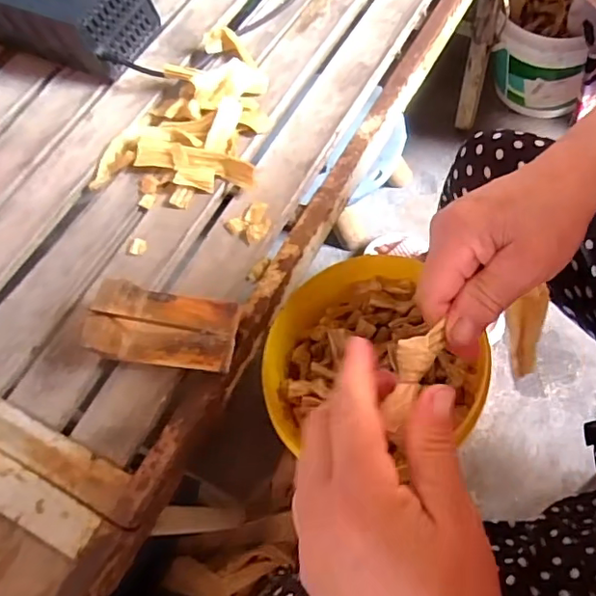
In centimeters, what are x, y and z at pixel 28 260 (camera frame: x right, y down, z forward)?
(-25.5, -4.6, 64.9)

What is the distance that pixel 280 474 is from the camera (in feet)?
2.76

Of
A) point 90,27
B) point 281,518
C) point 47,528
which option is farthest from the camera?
point 281,518

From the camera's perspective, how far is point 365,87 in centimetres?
60.7

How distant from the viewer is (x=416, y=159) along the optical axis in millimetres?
992

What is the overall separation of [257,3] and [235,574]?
28.25 inches

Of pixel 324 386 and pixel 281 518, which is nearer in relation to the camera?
pixel 324 386

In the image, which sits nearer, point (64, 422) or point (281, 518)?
point (64, 422)

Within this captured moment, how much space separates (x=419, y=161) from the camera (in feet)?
3.26

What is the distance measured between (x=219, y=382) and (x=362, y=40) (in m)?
0.41

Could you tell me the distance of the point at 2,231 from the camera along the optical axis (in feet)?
2.15

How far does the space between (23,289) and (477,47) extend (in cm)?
76.1

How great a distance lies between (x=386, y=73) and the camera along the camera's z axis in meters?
0.61

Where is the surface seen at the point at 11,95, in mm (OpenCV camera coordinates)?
(-320, -246, 733)

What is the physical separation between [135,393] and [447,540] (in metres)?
0.39

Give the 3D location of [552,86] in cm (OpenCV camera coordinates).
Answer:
(46.1, -38.6, 89.7)

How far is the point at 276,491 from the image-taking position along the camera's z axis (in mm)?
833

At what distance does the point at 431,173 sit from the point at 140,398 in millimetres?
667

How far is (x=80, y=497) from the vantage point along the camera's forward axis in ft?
1.77

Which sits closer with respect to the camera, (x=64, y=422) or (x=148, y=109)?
(x=64, y=422)

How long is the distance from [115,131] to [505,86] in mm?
693

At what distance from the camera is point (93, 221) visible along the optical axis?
24.71 inches

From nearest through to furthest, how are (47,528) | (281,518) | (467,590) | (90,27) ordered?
1. (467,590)
2. (47,528)
3. (90,27)
4. (281,518)
